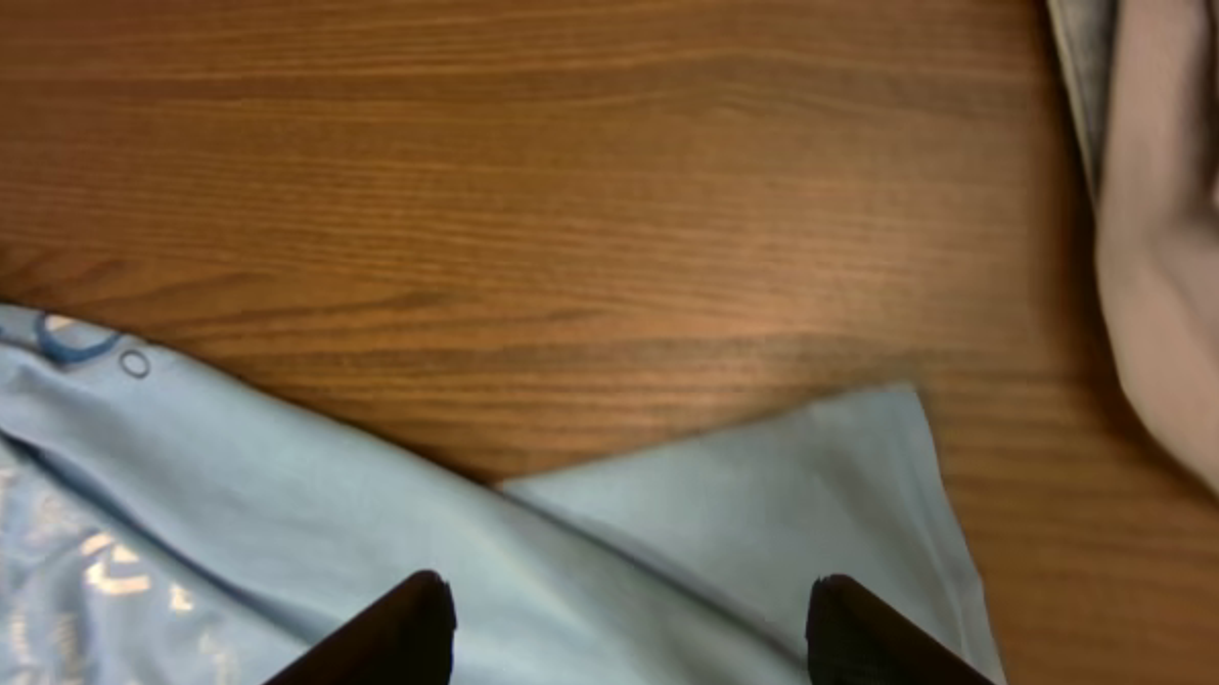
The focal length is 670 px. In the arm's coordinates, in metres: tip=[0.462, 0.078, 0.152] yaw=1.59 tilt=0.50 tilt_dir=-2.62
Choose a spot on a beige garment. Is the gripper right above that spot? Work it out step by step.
Beige garment: pixel (1195, 285)
Spot straight below the gripper: (737, 460)
Offset right in the picture ≈ 0.119 m
Offset up in the picture ≈ 0.056 m
Picture right, in the arm's axes = (cos(yaw), sin(yaw)) = (cos(1.59), sin(1.59)) = (-0.019, 1.000)
Picture up, in the arm's axes = (-sin(yaw), cos(yaw)) = (-1.000, -0.019)
Move = offset right × picture right + offset up × picture up = 0.119 × (-0.019, 1.000) + 0.056 × (-1.000, -0.019) = (-0.058, 0.118) m
Target = tip + move = (0.462, 0.078) + (-0.058, 0.118) = (0.404, 0.196) m
Distance to move = √((-0.058)² + 0.118²) = 0.131 m
Lined up (within 0.02 m)? 0.131 ≥ 0.02, so no
